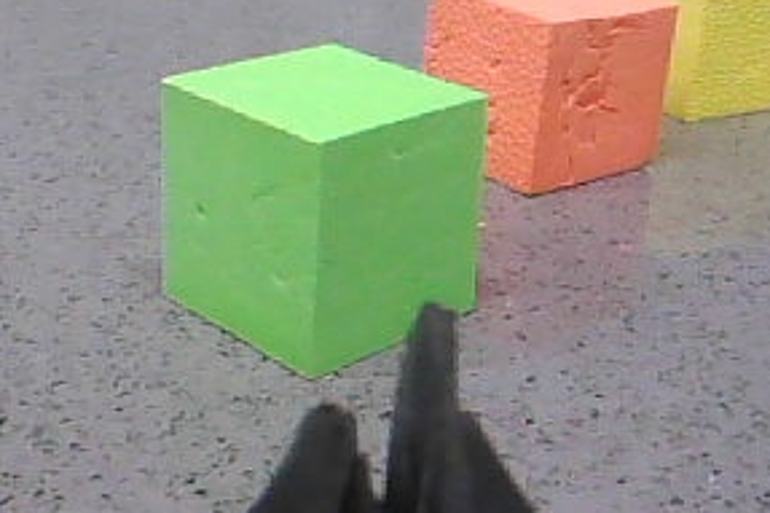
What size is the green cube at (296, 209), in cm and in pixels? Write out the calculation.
True size: about 8.1 cm
Endpoints: (165, 209), (478, 209)
Size in the image = 478 - 165 = 313 px
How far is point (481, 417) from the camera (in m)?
0.305
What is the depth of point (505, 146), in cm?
43.9
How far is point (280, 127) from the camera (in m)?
0.303
